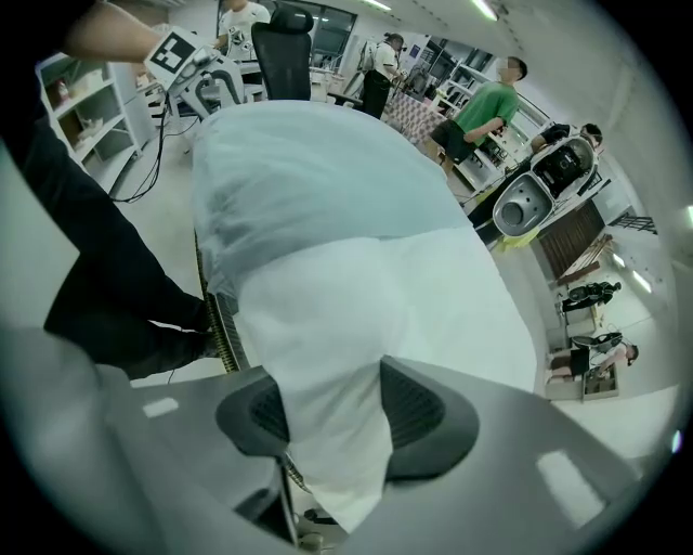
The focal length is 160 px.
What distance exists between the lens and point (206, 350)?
574 mm

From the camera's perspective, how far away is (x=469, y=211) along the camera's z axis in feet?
6.599

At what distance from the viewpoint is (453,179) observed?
2.248 meters

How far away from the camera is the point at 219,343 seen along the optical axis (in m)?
0.173

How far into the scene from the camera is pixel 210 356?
0.591m

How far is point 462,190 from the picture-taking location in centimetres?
223.1

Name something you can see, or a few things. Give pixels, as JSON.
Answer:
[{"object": "pillowcase", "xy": [292, 173]}, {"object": "white pillow", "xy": [402, 302]}]
